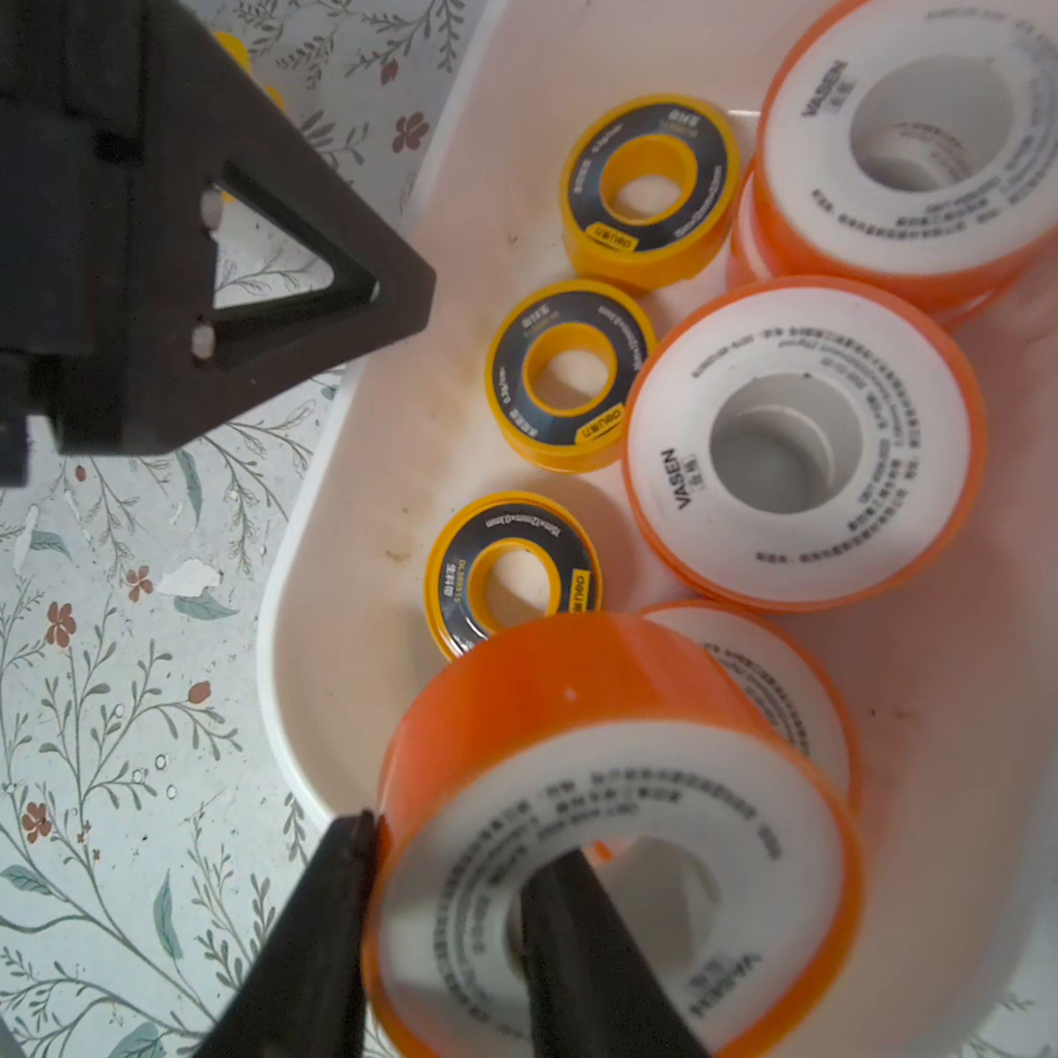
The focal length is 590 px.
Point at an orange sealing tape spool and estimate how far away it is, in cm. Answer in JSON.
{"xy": [585, 733], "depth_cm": 7.2}
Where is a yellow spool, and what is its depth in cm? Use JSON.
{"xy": [667, 137], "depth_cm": 18.8}
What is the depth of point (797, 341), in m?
0.14
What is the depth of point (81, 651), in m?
0.26
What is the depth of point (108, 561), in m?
0.26
